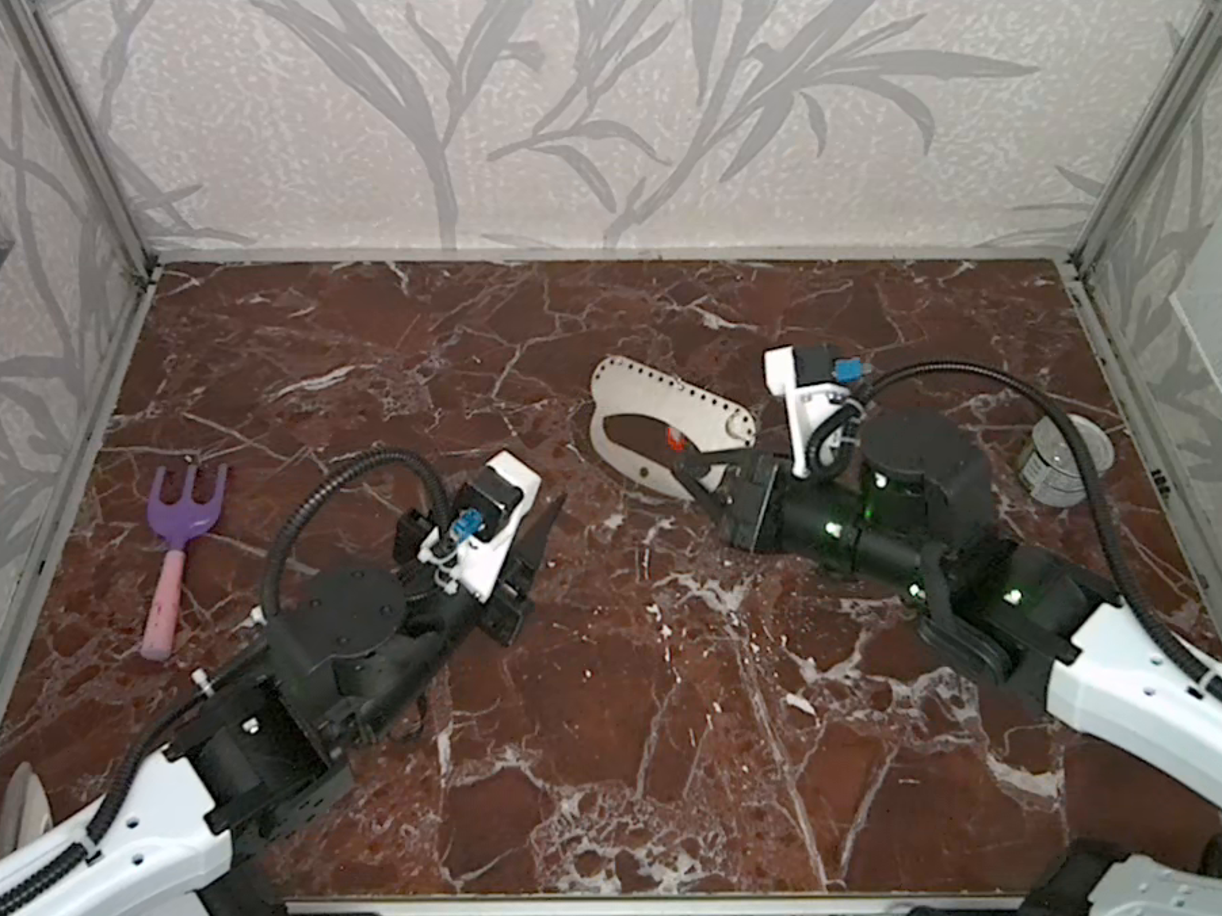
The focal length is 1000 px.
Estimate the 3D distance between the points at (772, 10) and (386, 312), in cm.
55.2
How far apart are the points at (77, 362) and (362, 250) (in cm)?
35.7
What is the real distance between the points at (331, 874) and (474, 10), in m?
0.81
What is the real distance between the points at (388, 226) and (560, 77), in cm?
30.7
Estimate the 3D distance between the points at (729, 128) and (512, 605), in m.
0.70
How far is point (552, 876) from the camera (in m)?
0.80
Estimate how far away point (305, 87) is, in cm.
109.5
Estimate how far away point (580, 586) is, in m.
0.96
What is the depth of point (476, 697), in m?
0.89
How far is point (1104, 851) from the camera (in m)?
0.67
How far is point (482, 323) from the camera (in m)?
1.18
